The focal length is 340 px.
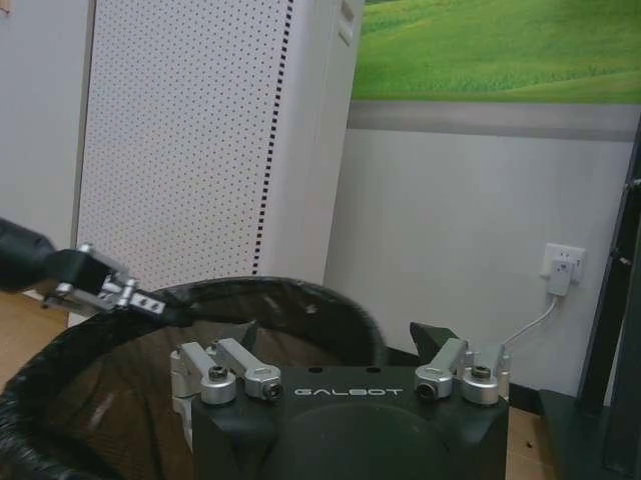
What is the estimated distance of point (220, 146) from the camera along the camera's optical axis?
0.61 metres

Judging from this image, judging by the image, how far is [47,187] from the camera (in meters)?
0.85

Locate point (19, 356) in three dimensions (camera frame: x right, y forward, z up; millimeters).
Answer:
(-610, 698, -243)

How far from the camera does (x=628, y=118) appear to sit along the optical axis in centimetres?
67.8

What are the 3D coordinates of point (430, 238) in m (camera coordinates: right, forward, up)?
(0.284, 0.861, 0.000)

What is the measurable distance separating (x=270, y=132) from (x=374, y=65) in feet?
1.66

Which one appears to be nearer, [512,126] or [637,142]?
[637,142]

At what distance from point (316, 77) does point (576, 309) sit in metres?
0.71

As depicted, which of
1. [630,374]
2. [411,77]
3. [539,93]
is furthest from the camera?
[411,77]

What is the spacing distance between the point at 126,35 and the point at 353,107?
0.55m

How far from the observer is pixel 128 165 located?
2.335 ft

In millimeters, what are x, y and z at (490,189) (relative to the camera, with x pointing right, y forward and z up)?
(403, 794, 114)

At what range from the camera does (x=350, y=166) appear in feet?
3.13

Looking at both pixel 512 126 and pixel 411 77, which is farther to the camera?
pixel 411 77

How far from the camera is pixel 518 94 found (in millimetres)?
762

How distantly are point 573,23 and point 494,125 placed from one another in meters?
0.24

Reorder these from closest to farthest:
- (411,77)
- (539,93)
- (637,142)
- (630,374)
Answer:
(630,374)
(637,142)
(539,93)
(411,77)

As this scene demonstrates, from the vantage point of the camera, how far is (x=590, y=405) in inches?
25.23

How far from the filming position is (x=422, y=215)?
86.9cm

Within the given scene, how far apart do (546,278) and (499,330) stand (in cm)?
15.7

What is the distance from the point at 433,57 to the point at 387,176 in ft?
1.01

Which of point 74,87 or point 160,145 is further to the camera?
point 74,87

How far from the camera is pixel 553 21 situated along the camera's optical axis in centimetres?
72.8
